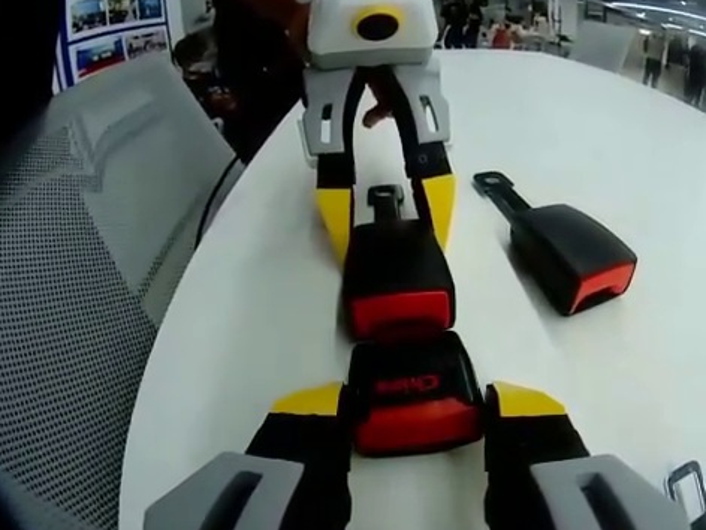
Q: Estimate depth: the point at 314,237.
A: 24.1 centimeters.
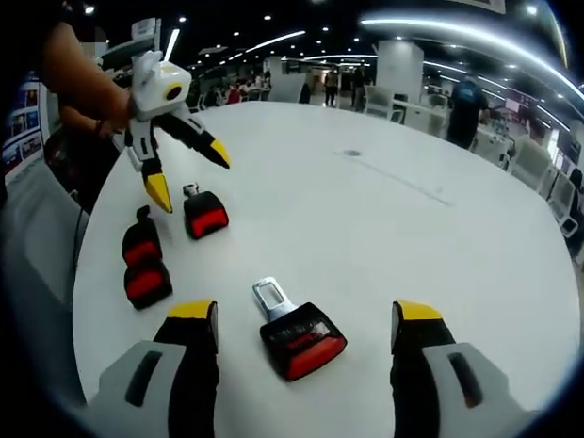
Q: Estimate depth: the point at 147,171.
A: 19.0 centimeters.
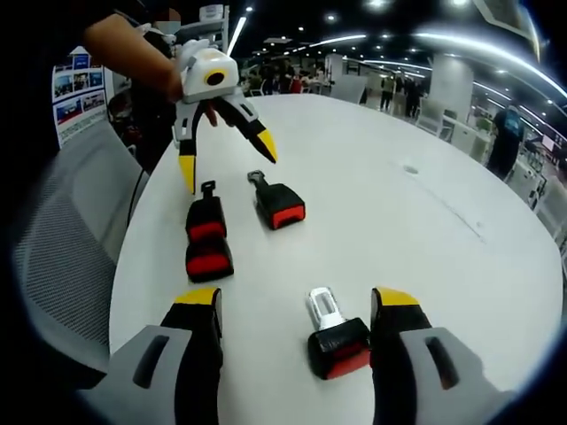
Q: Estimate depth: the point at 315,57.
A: 455.4 centimeters.
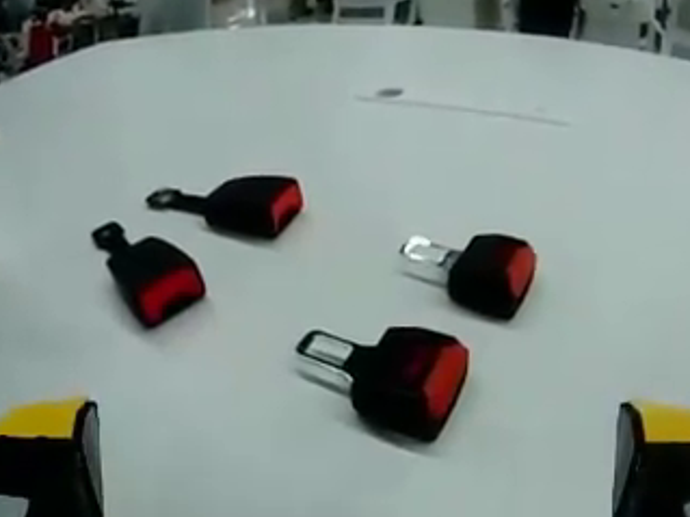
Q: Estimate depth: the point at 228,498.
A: 19.2 centimeters.
